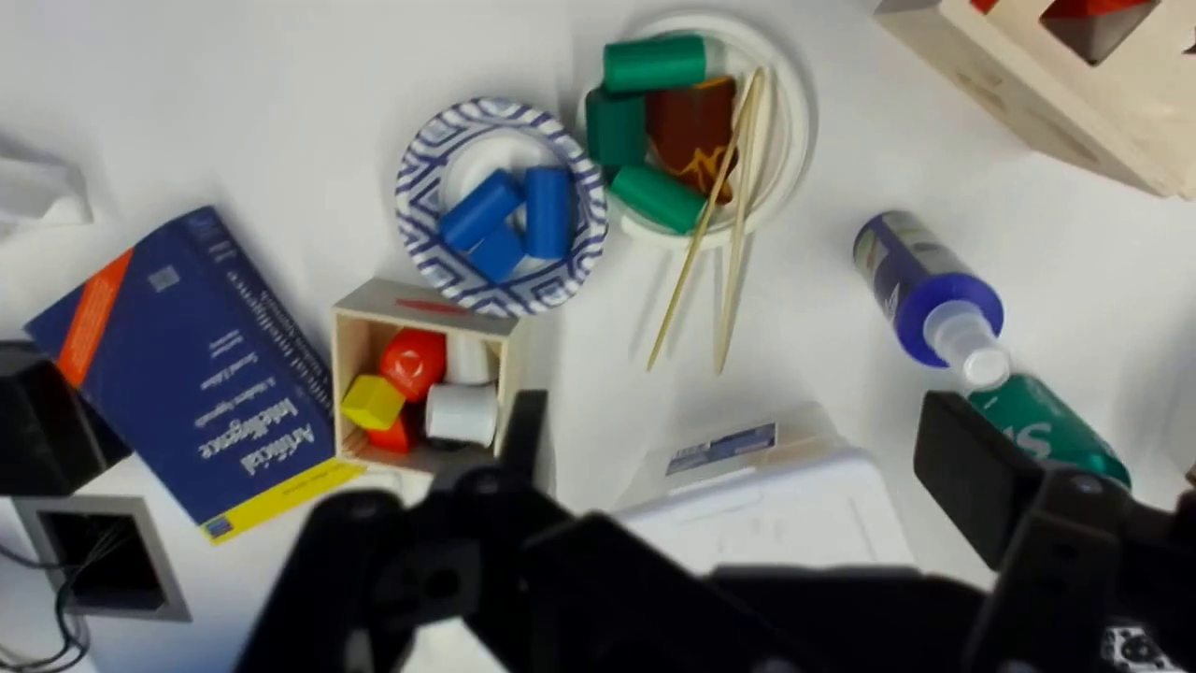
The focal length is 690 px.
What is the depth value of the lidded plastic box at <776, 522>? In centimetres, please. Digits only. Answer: 43.3
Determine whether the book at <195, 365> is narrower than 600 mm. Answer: yep
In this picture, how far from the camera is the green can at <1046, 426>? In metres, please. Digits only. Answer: 0.418
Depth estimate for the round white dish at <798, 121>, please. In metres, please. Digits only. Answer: 0.452
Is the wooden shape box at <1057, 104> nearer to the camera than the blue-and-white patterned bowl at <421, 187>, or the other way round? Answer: wooden shape box
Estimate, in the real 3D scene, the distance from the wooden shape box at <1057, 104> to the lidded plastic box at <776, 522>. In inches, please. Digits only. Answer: 10.7
